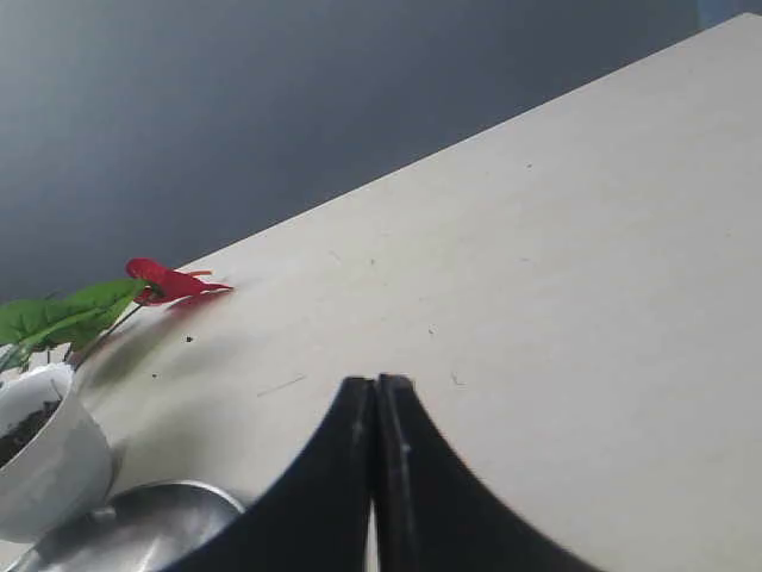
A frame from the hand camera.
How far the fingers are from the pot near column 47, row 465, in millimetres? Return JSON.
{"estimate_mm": 360}
